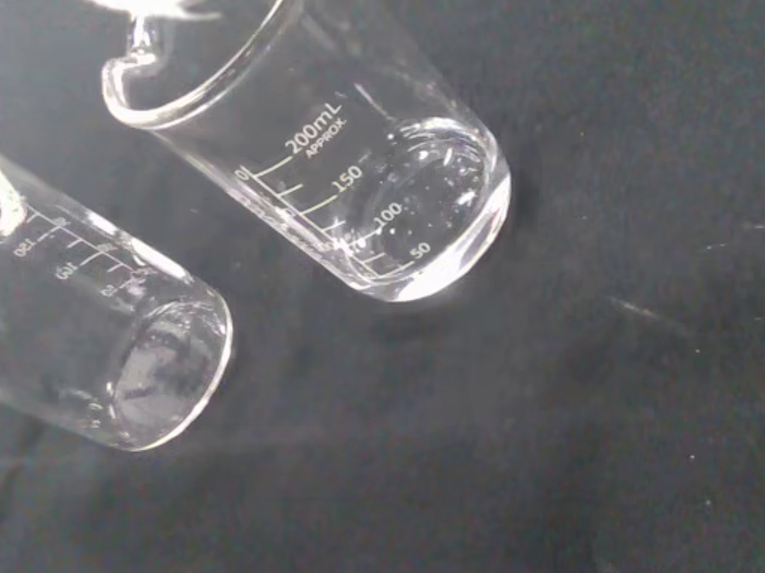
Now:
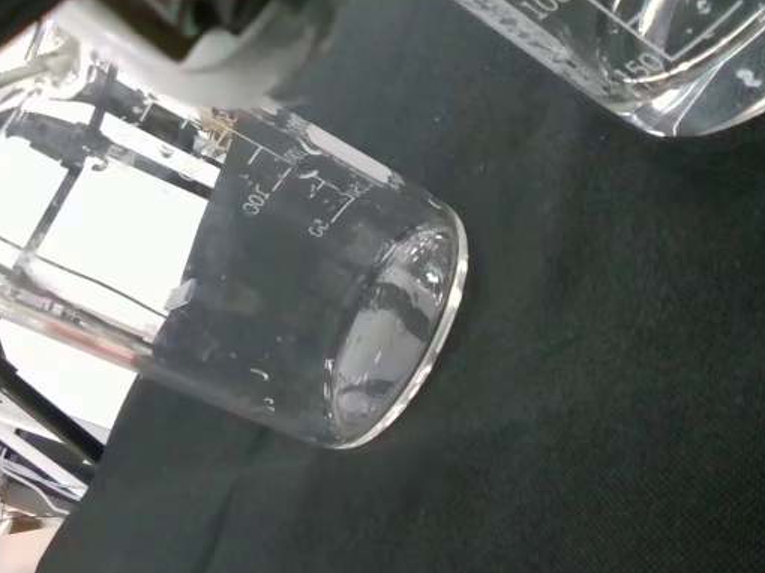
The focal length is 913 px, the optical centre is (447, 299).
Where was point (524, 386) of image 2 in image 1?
[281, 423]
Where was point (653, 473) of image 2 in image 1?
[358, 476]
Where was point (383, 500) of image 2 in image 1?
[176, 485]
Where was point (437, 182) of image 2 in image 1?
[199, 264]
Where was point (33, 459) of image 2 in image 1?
out of view
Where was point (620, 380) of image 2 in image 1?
[341, 427]
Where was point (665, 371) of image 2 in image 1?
[365, 425]
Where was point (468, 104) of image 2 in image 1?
[222, 209]
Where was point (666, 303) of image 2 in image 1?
[366, 389]
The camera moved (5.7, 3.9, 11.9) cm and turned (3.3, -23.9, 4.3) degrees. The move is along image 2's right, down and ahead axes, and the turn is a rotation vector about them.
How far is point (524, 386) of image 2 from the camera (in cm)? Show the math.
Match in image 1: (281, 423)
Lens distortion: small
Without the rotation = (281, 423) rotated by (-3.3, 23.9, -4.3) degrees = (680, 478)
Parallax in x = 680 − 524 = 156 px
Pixels from centre = 680 − 447 = 233 px
Depth = (focal length × move right − pixels from centre × move ahead) ÷ parallax = (913 × 5.7 − 233 × 11.9) ÷ 156 = (5204.1 − 2772.7) ÷ 156 = 2431.4 ÷ 156 = 15.6 cm
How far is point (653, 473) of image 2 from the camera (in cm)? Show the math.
Match in image 1: (358, 476)
Lens distortion: small
Without the rotation = (358, 476) rotated by (-3.3, 23.9, -4.3) degrees = (768, 534)
Parallax in x = 768 − 653 = 115 px
Pixels from centre = 768 − 447 = 321 px
Depth = (focal length × move right − pixels from centre × move ahead) ÷ parallax = (913 × 5.7 − 321 × 11.9) ÷ 115 = (5204.1 − 3819.9) ÷ 115 = 1384.2 ÷ 115 = 12.0 cm
